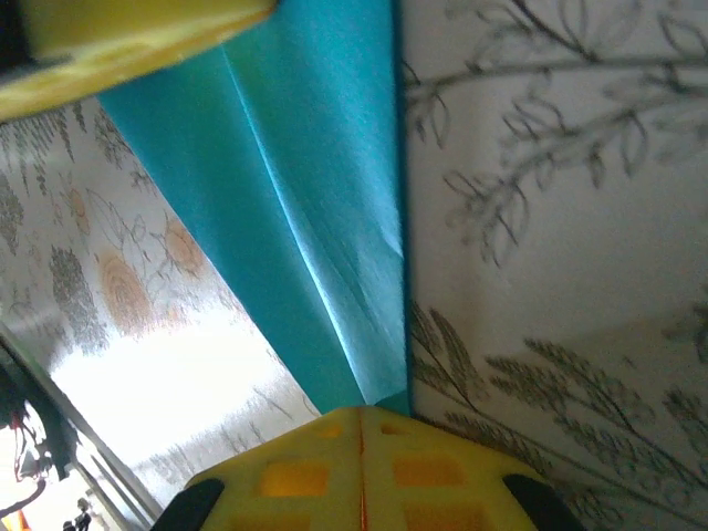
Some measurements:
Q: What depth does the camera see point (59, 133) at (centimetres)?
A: 15.4 centimetres
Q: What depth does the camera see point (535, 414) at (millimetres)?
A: 68 millimetres
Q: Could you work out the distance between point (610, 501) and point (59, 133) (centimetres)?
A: 19.1 centimetres
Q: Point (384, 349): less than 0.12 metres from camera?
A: yes
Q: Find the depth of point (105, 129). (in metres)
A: 0.132 metres
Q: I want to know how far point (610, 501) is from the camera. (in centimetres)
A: 6.4 centimetres
